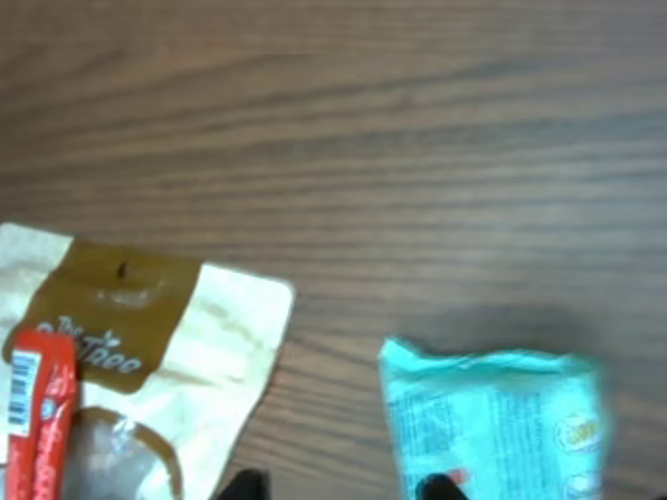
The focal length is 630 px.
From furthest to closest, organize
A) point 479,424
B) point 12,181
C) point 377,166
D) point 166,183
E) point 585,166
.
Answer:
point 12,181, point 166,183, point 377,166, point 585,166, point 479,424

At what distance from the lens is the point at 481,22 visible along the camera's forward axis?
9.99 inches

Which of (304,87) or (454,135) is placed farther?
(304,87)

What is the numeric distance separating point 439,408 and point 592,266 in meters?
0.080

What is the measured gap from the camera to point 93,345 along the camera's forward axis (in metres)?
0.258

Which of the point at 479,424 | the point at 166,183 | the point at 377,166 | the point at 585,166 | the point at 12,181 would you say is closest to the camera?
the point at 479,424

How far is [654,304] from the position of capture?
223mm

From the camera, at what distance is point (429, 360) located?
0.226 metres

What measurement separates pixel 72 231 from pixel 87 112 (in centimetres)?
5.7

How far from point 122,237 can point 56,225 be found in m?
0.036

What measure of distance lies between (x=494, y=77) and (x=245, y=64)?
0.109 meters

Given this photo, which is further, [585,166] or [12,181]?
[12,181]

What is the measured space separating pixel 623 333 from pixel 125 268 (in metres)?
0.208

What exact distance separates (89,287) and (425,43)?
7.04 inches

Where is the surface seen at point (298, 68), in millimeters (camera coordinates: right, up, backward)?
(-15, 78, -273)

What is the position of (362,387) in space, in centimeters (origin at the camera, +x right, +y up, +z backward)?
(1.2, -5.5, -24.8)

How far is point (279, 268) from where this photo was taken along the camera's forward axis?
264mm

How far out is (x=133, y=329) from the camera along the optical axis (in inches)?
10.38

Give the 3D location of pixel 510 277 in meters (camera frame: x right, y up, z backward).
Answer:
(0.068, -0.011, -0.238)

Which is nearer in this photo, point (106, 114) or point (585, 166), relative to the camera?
point (585, 166)

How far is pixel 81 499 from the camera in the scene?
24.3 cm

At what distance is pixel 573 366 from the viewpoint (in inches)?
7.99

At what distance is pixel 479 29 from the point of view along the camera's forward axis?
0.254 metres
